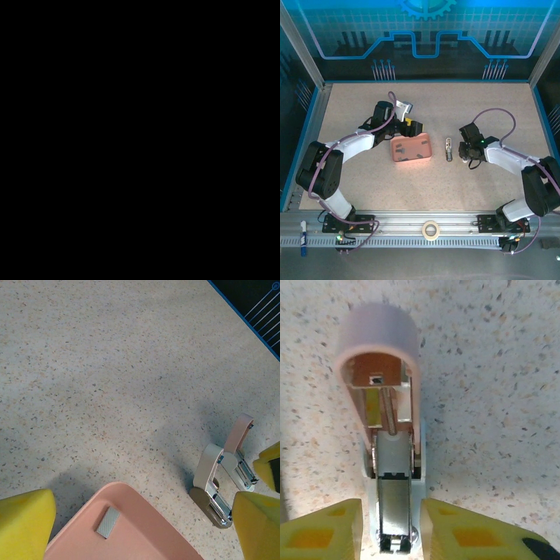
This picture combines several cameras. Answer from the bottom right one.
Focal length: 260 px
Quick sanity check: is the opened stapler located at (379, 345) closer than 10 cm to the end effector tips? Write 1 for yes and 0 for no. 1
